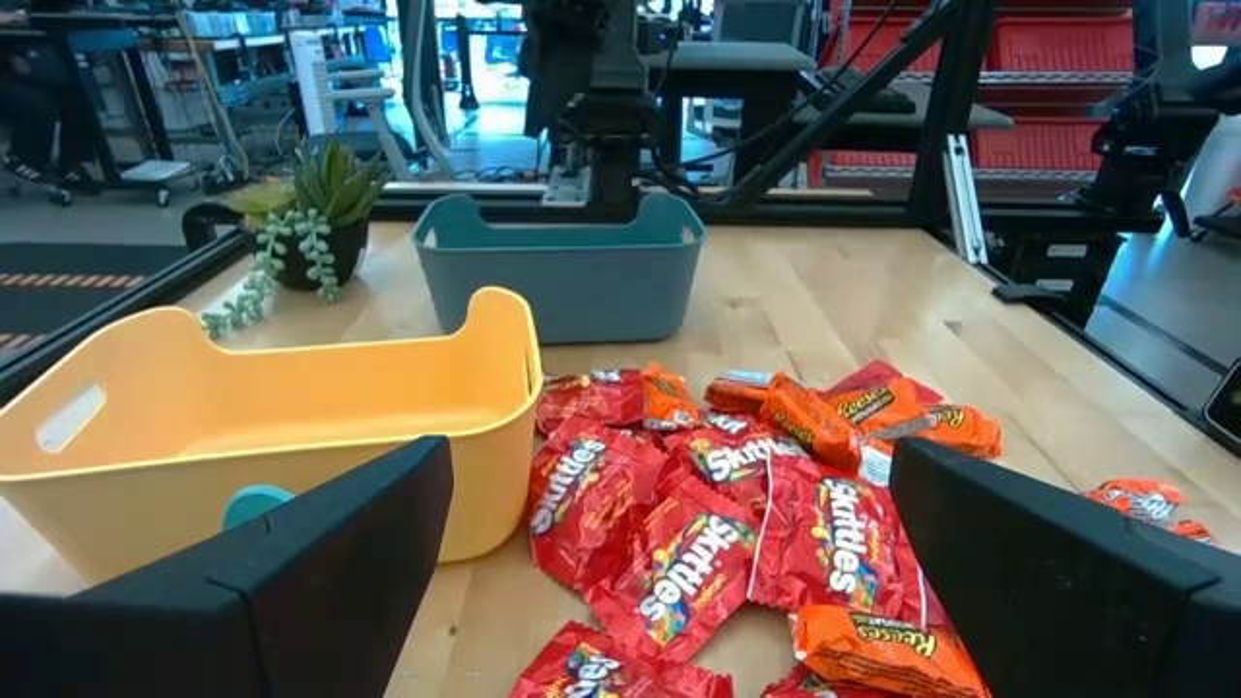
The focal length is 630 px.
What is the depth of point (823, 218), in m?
0.725
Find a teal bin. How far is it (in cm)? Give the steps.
Position in the image: (602, 278)
Edges: (423, 268), (695, 268)
Apparent size = 695 − 423 = 272 px
Real size ≈ 18.3 cm
Distance = focal length × real size / apparent size = 630 × 18.3 / 272 = 42.4 cm
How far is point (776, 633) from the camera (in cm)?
24.9
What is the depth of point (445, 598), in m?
0.261
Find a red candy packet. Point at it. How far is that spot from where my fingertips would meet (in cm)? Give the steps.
Where the fingertips would meet: pixel (684, 466), depth ≈ 11.0 cm
Red candy packet: pixel (669, 594), depth ≈ 25.3 cm
Forward = object depth − fingertip depth = 25.3 − 11.0 = 14.3 cm
Right of the fingertips ≈ 0.8 cm
Down from the fingertips ≈ 7.7 cm
Distance = √(forward² + right² + down²) = √(14.3² + 0.8² + 7.7²) = 16.3 cm
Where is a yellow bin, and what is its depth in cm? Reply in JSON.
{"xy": [165, 419], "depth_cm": 32.2}
